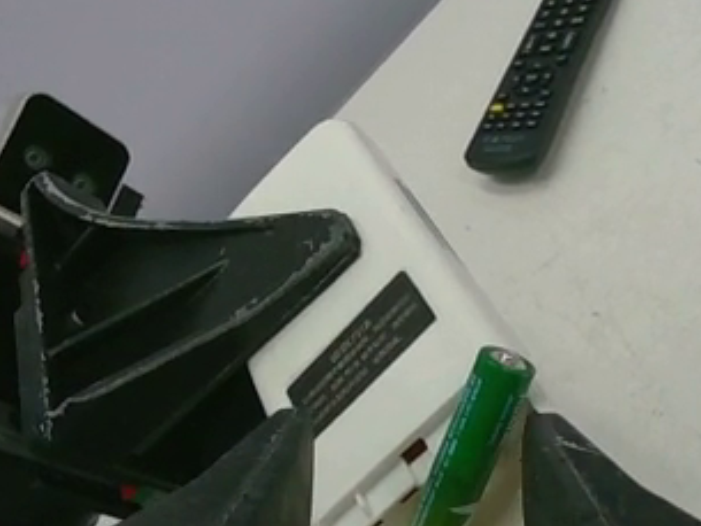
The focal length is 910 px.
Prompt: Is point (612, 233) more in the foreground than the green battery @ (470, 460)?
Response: no

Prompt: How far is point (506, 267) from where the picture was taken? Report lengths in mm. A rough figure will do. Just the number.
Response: 490

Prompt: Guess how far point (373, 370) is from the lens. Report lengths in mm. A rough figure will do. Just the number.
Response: 189

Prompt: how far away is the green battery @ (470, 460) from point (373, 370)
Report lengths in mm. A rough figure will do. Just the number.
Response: 38

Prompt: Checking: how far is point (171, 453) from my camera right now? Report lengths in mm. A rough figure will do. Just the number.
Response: 226

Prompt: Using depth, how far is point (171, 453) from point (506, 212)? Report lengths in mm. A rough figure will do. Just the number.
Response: 328

